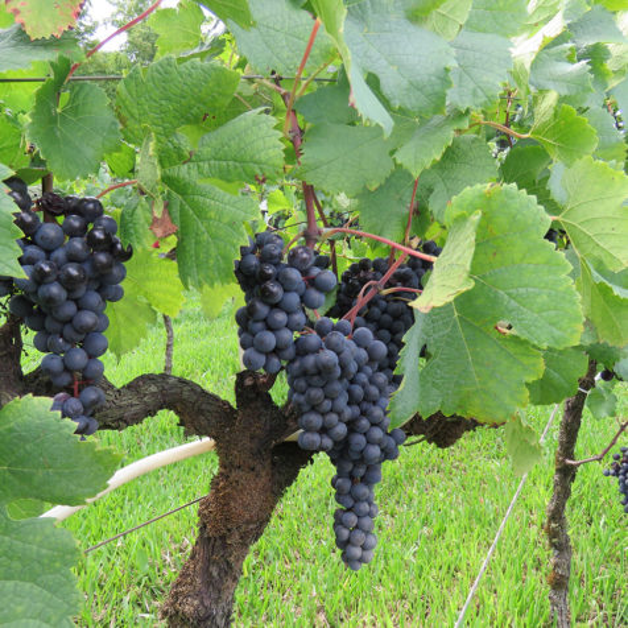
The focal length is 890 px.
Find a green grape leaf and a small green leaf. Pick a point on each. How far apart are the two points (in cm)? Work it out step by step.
Green grape leaf: at (517, 268), depth ~ 52.6 cm
Small green leaf: at (73, 125), depth ~ 51.5 cm
Offset in the image plane ~ 27.3 cm
Depth offset = 52.6 - 51.5 = 1.1 cm
Distance = sqrt(offset in the image plane**2 + depth offset**2) = sqrt(27.3**2 + 1.1**2) = 27.3 cm
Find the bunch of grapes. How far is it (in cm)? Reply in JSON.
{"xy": [277, 298], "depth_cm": 55.8}
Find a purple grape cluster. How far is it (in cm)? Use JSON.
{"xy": [345, 424], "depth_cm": 60.6}
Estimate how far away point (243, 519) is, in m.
0.663
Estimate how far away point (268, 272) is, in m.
0.558
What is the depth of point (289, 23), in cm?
49.5
